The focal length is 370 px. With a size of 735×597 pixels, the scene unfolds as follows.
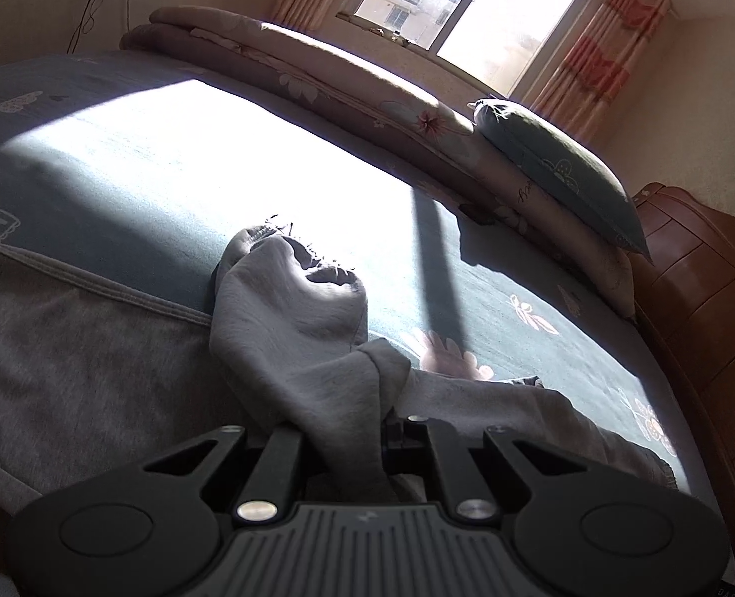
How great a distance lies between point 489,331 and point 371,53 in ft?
7.669

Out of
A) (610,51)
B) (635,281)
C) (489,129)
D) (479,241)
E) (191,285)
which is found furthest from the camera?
(610,51)

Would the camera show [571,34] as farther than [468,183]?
Yes

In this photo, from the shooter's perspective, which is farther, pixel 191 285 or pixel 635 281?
pixel 635 281

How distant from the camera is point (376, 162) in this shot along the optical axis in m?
0.820

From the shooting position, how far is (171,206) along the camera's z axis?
339 mm

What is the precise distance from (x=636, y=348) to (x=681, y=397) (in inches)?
8.66

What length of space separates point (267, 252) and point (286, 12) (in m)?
2.513

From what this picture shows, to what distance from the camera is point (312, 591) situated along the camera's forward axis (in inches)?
1.60

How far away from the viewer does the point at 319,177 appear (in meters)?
0.579

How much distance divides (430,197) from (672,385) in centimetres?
91.6

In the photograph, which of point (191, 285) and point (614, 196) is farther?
point (614, 196)

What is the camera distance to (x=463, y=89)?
2153mm

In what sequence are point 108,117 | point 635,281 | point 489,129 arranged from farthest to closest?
1. point 635,281
2. point 489,129
3. point 108,117

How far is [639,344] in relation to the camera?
932 millimetres

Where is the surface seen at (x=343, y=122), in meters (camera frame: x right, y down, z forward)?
(-0.065, -0.482, 0.940)

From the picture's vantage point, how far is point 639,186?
5.288 ft

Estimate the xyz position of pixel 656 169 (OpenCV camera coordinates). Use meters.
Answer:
(1.584, -0.731, 1.498)

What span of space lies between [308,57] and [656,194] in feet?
5.432

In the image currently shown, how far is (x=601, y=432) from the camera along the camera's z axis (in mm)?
381

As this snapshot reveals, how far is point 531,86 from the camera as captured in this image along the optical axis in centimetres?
207.3

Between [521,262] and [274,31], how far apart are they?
3.084 feet

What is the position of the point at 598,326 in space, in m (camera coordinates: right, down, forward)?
(0.572, 0.064, 0.795)
